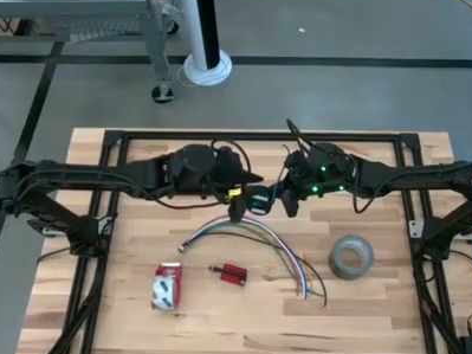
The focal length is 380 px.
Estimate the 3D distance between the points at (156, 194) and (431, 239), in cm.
64.7
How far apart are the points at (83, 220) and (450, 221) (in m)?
0.859
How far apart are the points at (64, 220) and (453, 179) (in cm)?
80.5
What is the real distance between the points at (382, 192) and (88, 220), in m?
0.693
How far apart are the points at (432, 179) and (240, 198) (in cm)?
37.3
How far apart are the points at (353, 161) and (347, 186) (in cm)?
5.7
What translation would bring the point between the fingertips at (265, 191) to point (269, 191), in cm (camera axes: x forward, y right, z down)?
-1.5, 0.8, 0.0
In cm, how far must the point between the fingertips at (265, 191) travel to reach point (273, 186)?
2.7
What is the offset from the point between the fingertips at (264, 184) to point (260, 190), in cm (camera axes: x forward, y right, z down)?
-2.4, -0.8, 1.4
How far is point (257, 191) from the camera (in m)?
0.835
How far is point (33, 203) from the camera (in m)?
0.690
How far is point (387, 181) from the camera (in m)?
0.771
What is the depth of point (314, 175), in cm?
85.4
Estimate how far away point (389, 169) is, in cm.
78.3
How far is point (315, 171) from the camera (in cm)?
87.2
